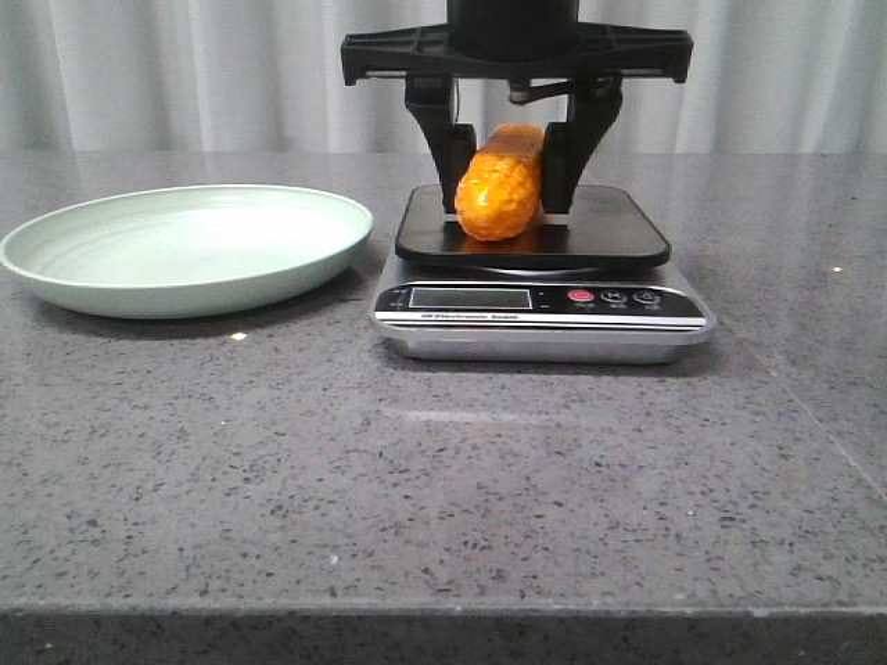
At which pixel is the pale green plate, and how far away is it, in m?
(114, 256), 0.425 m
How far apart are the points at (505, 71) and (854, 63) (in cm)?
61.3
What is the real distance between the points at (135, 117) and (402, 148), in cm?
30.8
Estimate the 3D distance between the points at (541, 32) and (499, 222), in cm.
8.3
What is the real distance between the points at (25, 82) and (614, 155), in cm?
69.2
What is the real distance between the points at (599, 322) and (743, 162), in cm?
65.4
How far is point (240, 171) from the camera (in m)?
0.778
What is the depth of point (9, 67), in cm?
76.6
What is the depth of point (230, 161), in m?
0.770
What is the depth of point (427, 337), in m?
0.278
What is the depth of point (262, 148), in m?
0.788
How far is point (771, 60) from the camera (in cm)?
79.2
